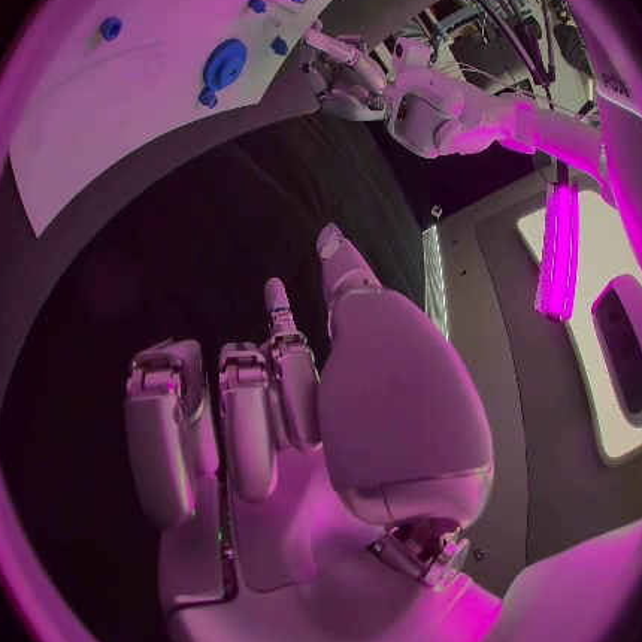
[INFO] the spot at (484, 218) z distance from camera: 196 cm
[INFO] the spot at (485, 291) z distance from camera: 150 cm
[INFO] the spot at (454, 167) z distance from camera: 212 cm
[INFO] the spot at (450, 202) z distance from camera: 243 cm
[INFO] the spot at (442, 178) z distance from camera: 227 cm
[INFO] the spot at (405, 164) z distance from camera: 234 cm
